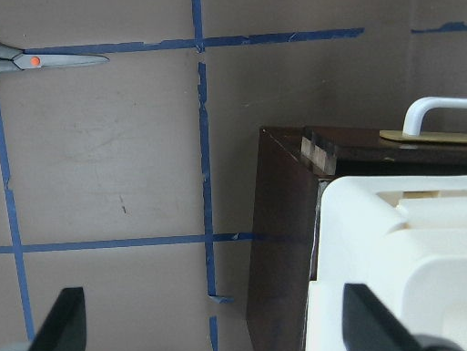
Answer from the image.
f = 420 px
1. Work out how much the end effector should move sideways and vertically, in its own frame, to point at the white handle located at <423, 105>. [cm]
In the gripper's own frame, pointing the fingers straight at the white handle located at <423, 105> calls for a shift of 18.0 centimetres right and 7.1 centimetres up.
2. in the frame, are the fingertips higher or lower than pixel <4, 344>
The fingertips are higher in the frame.
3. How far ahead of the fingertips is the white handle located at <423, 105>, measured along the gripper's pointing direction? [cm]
Looks like 17.6 centimetres.
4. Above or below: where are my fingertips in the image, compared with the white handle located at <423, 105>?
The fingertips appear below the white handle located at <423, 105> in the image.
